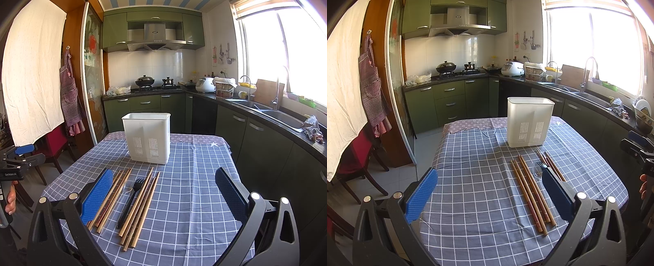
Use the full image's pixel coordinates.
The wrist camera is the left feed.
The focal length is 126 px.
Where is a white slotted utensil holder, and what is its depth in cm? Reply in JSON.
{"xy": [147, 137], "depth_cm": 37.5}
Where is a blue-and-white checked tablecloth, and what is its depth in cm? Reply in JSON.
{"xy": [194, 183], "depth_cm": 32.2}
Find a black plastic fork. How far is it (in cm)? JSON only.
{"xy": [131, 199], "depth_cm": 28.1}
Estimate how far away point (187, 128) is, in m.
2.03
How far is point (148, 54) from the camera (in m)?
2.00
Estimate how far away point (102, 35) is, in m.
1.38
